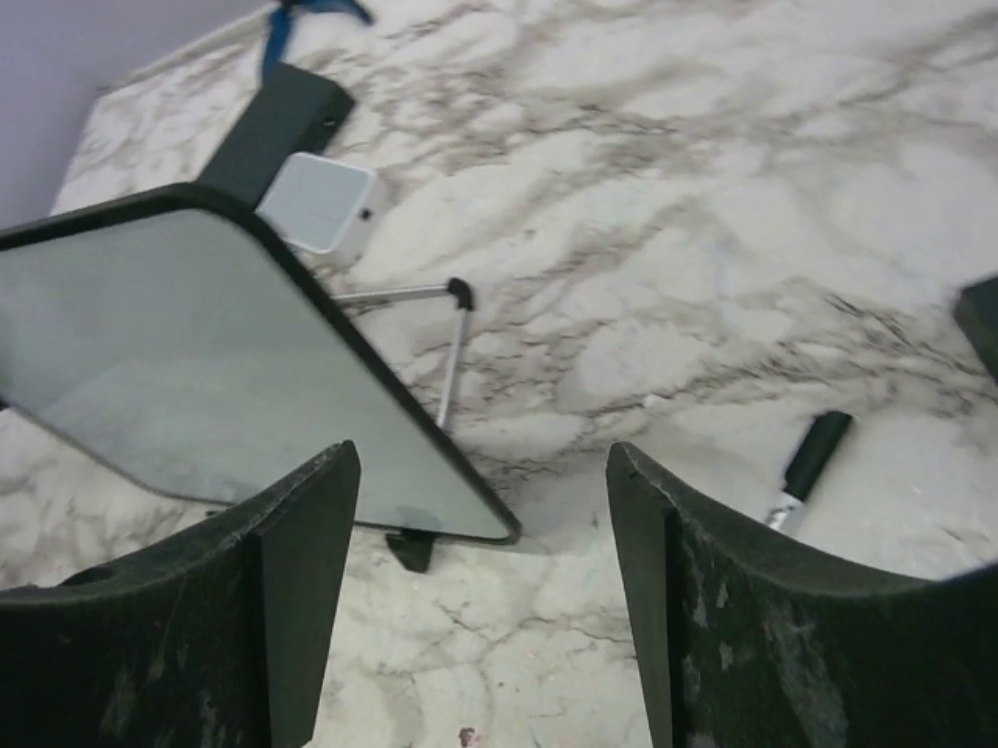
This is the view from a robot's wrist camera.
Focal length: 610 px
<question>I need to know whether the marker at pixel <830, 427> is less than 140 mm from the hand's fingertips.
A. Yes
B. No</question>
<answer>B</answer>
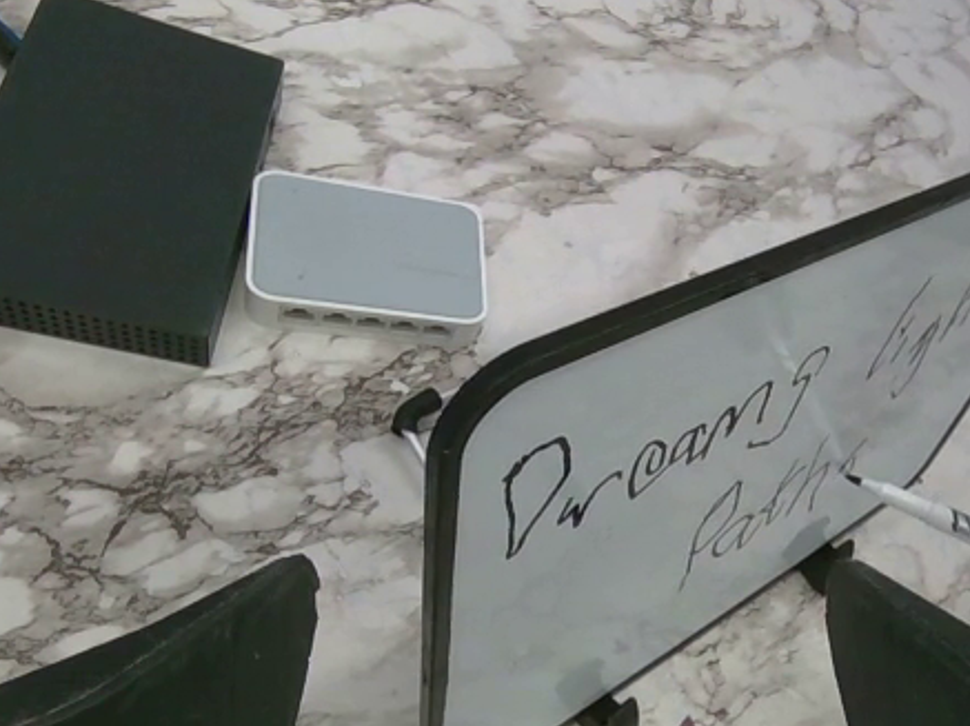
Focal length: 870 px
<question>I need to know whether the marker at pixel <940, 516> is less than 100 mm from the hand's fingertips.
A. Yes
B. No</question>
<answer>B</answer>
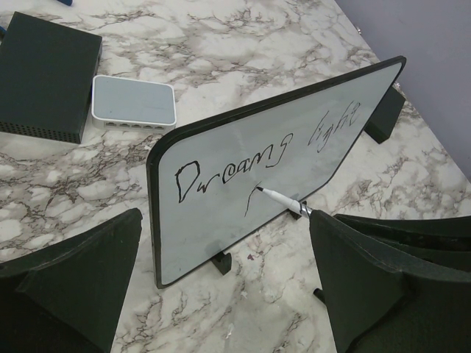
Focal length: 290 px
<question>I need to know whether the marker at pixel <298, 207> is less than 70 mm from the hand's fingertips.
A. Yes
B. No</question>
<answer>B</answer>
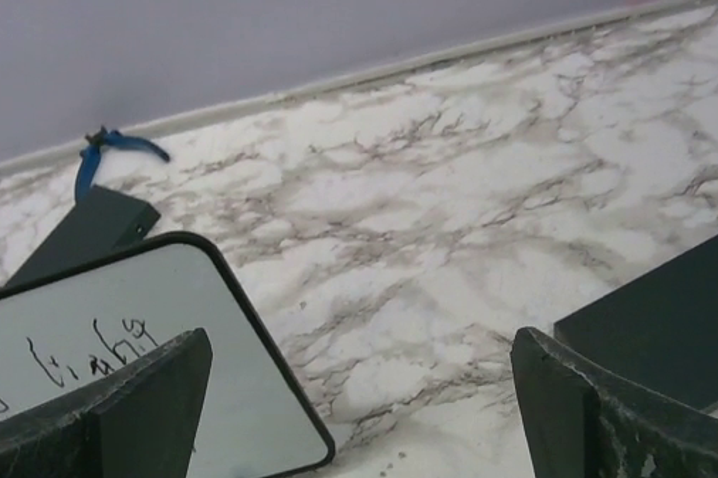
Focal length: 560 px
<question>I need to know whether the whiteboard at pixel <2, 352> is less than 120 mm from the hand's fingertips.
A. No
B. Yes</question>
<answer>A</answer>
